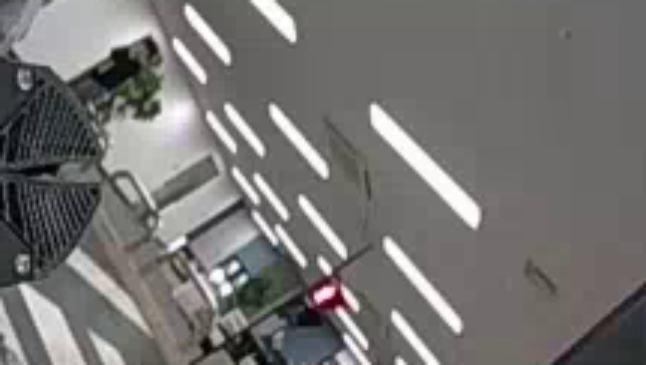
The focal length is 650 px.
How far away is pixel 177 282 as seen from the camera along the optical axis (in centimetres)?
828.2

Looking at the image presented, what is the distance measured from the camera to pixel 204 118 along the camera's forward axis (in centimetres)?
867.5

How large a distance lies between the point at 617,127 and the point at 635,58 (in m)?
0.407

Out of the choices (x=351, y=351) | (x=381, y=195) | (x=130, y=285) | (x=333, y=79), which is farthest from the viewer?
(x=351, y=351)

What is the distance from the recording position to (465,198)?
182.24 inches

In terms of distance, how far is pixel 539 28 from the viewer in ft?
9.708

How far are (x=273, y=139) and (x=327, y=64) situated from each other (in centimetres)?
258.8

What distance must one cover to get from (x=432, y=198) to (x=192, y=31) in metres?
4.392

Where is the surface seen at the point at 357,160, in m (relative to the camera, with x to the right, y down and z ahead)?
(0.324, -0.218, 6.268)

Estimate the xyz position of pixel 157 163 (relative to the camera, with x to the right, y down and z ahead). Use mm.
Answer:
(-2209, -260, 8571)

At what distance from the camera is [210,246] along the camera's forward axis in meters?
8.461

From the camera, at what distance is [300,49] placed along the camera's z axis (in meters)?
5.891

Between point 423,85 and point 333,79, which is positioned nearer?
point 423,85

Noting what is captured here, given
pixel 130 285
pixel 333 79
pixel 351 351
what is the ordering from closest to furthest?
pixel 333 79 → pixel 130 285 → pixel 351 351

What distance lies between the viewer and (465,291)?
5.801m

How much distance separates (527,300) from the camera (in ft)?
15.542

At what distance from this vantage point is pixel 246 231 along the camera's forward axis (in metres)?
8.571

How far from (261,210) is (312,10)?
13.133ft

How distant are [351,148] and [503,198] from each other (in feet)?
7.497

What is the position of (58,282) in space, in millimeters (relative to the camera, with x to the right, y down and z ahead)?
(-1836, 694, 4459)

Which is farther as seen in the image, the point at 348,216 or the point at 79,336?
the point at 348,216

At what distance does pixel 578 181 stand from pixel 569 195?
0.583 ft

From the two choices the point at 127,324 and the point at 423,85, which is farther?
the point at 127,324
